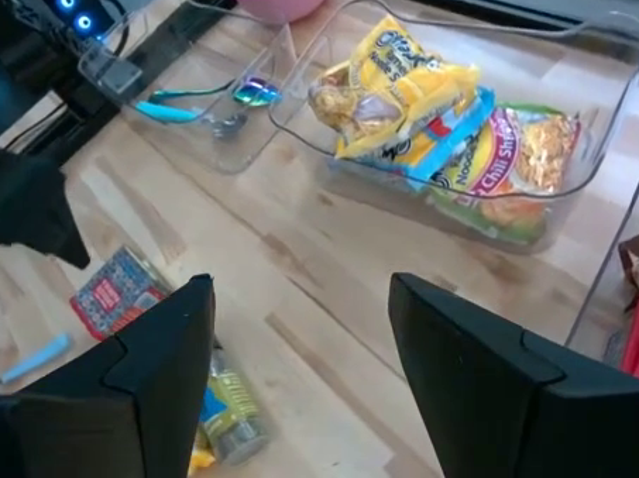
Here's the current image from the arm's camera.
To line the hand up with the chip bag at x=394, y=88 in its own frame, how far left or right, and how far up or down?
right by 0.086 metres, up by 0.029 metres
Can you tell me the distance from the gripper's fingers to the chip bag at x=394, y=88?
about 0.287 metres
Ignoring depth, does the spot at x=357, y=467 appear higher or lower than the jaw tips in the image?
lower
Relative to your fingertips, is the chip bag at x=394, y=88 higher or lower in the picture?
higher
